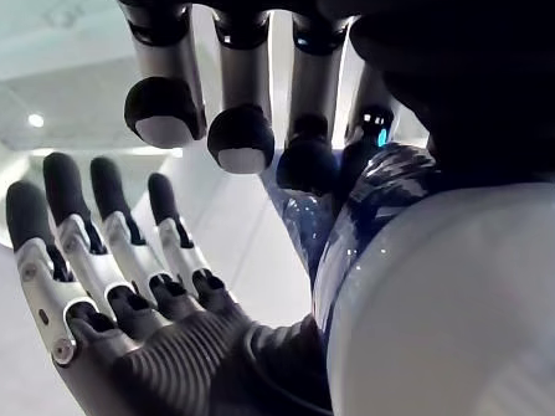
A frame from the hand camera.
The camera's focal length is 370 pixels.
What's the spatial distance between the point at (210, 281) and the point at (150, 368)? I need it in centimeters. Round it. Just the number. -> 6
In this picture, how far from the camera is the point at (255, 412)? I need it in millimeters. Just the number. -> 126
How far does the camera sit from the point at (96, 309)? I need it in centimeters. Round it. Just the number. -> 15
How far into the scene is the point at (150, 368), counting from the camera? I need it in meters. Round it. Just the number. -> 0.13
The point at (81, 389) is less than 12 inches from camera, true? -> Yep.
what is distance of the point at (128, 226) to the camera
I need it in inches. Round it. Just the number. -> 7
